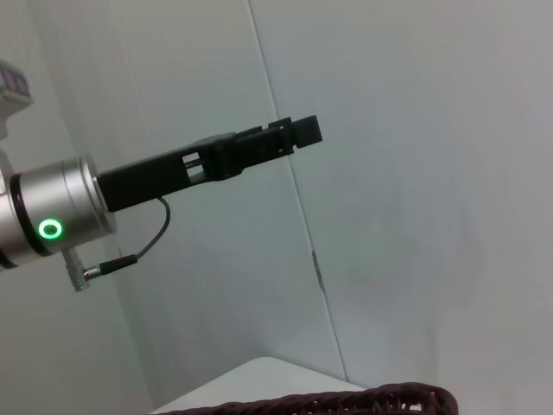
What's the camera depth reading for point (402, 340)? In centimeters, please. Roughly is fine.
59 centimetres
the depth at point (393, 19)? In centimeters, please. Roughly is fine.
45 centimetres
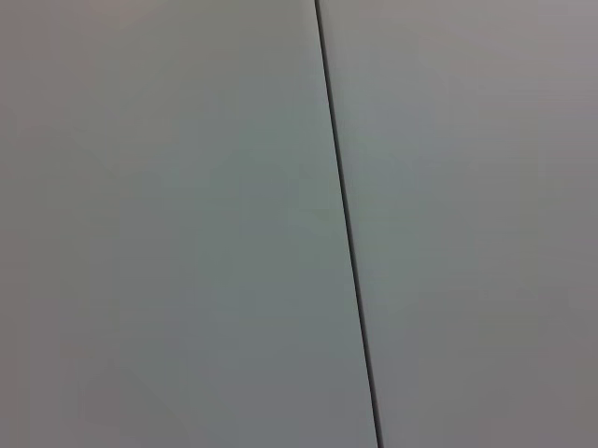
What's the camera depth reading for point (511, 244)? In centimeters, please. Roughly is fine.
47 centimetres
the depth at point (506, 310)? In centimeters, please. Roughly is fine.
47 centimetres
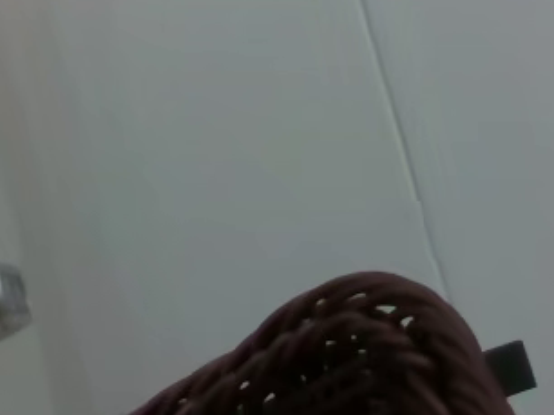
What's the camera depth reading for point (109, 46)? In centimeters, please. Roughly is fine.
102 centimetres
the depth at point (133, 120)? In centimeters, please. Roughly is fine.
101 centimetres
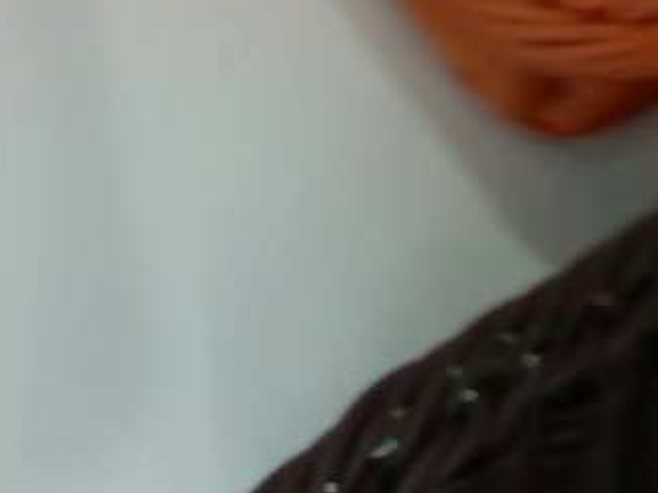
What's the camera depth reading for point (231, 161)? In centimeters, please. Roughly is fine.
33 centimetres
the depth at point (581, 161)? In centimeters, please. Roughly is fine.
33 centimetres
